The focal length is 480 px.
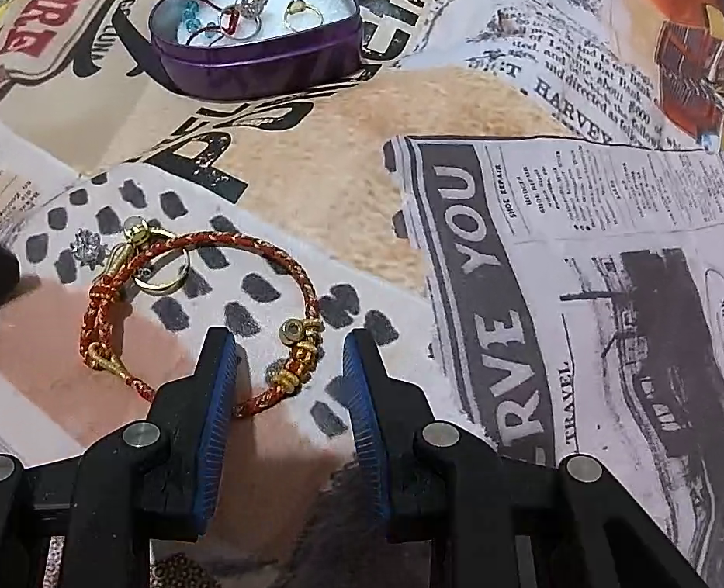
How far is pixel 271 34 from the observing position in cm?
19.6

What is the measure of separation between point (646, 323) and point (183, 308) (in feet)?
0.546

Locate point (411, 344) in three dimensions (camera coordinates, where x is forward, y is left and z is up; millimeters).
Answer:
(134, -14, -14)

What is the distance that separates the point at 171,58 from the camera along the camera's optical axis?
0.618 feet

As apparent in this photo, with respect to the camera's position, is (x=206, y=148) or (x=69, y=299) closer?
(x=69, y=299)

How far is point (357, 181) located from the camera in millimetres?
156

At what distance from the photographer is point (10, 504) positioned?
55 millimetres

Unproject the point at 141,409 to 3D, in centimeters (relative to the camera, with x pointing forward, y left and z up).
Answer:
(11.0, 5.4, -3.1)

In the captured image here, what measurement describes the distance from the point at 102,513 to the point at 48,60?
25.8 cm

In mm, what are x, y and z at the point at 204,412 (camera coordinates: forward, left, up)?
(88, 30, -24)

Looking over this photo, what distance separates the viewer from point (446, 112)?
0.177 metres

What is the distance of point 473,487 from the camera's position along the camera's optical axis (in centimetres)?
7.2

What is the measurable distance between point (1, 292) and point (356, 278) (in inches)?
4.24

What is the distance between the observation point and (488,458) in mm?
79

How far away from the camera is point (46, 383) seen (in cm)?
10.7

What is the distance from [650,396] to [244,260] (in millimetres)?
149

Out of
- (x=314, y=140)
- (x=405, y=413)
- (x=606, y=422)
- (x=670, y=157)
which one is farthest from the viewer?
(x=670, y=157)

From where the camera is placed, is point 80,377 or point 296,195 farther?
point 296,195

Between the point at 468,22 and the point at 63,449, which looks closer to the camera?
the point at 63,449

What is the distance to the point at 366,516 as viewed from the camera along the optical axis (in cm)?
10.7

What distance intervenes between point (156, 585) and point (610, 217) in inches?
7.93

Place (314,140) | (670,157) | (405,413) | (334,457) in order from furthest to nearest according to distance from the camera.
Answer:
(670,157) > (314,140) > (334,457) > (405,413)

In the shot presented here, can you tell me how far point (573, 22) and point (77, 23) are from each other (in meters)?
0.332
